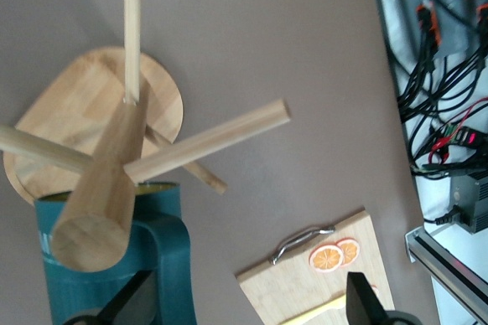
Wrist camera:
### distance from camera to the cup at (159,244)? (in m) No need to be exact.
roughly 0.15 m

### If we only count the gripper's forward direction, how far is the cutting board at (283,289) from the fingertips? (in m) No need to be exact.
roughly 0.36 m

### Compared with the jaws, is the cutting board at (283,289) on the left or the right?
right

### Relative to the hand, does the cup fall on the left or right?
left

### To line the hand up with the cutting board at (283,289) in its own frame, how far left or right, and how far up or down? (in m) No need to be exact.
right by 0.03 m, then down by 0.17 m

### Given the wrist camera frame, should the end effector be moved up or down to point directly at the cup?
up

